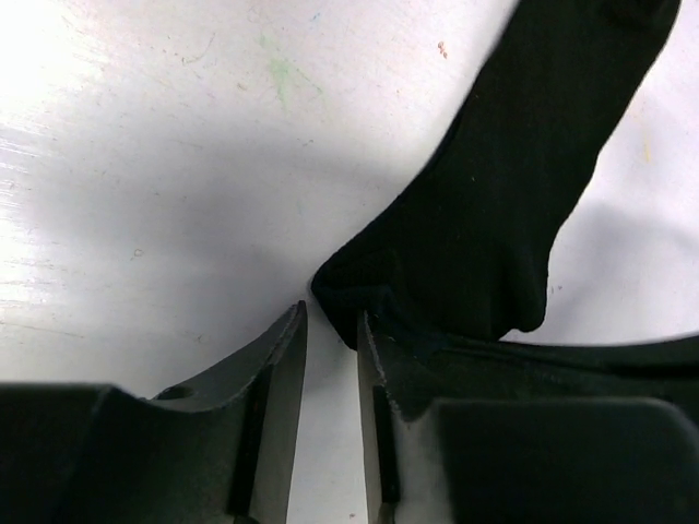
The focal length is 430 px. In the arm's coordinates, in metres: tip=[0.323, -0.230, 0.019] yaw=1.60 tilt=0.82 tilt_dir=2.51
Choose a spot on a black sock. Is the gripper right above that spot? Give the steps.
Black sock: pixel (450, 262)
Where the gripper would land: (323, 311)
Error right in the picture: about 0.057 m
Error up in the picture: about 0.011 m
Picture right, in the arm's axes = (cos(yaw), sin(yaw)) = (cos(1.60), sin(1.60)) = (-0.029, 1.000)
Picture up, in the arm's axes = (-sin(yaw), cos(yaw)) = (-1.000, -0.029)
Move = error right * picture right + error up * picture up = 0.057 * (-0.029, 1.000) + 0.011 * (-1.000, -0.029) = (-0.013, 0.057) m
Goal = tip + move = (0.323, -0.230) + (-0.013, 0.057) = (0.310, -0.173) m
Length of the move = sqrt((-0.013)^2 + 0.057^2) = 0.058 m
Lined up (within 0.02 m)? 0.058 >= 0.02, so no
